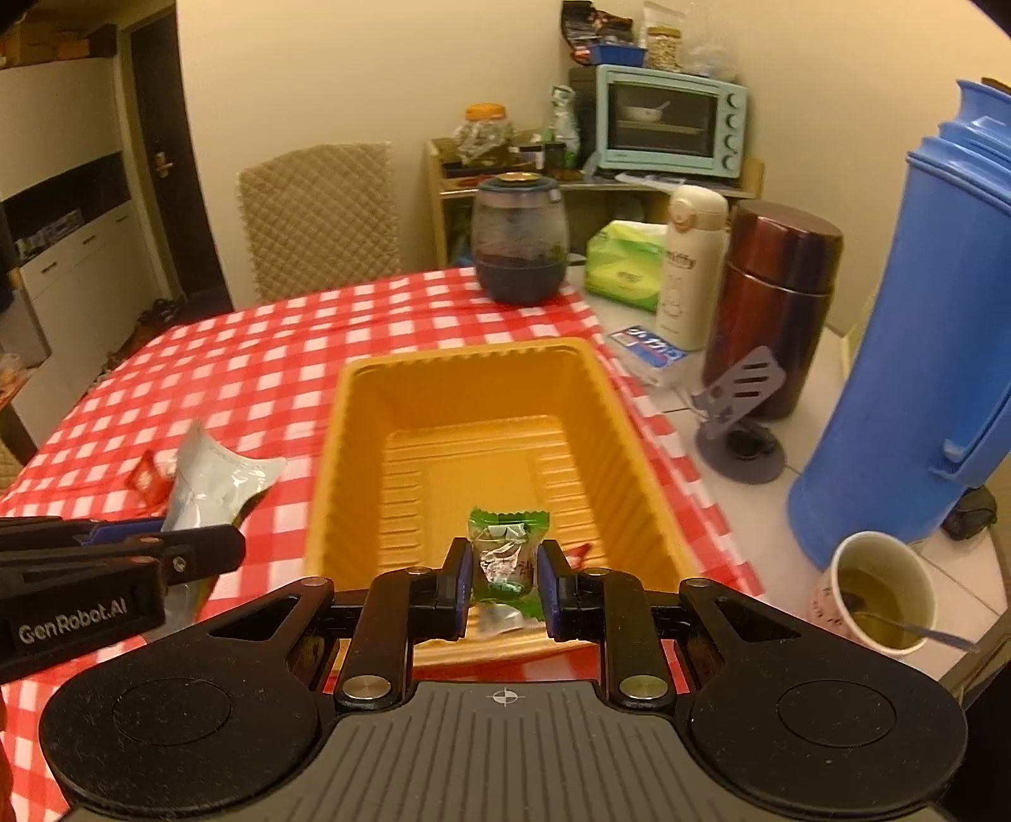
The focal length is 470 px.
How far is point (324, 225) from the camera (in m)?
1.10
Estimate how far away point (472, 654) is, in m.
0.21
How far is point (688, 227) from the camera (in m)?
0.42
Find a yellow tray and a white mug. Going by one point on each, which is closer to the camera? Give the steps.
Yellow tray: pixel (514, 426), depth ≈ 42.1 cm
White mug: pixel (879, 554), depth ≈ 23.1 cm
Compare the depths: 23.1 < 42.1
Answer: white mug
